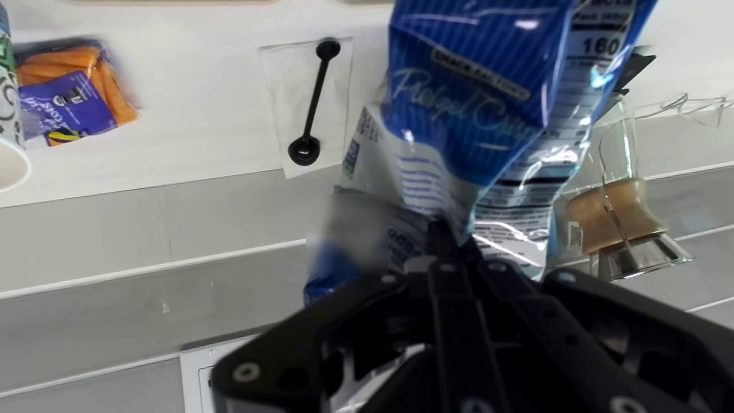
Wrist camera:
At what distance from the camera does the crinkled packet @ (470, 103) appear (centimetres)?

12.4 cm.

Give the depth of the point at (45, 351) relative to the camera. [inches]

17.8 in.

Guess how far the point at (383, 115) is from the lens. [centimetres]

13.7 cm.

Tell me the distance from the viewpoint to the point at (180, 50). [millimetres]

334 mm.

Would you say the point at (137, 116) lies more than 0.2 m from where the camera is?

Yes.

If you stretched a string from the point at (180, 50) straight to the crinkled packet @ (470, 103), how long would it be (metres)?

0.292 m.

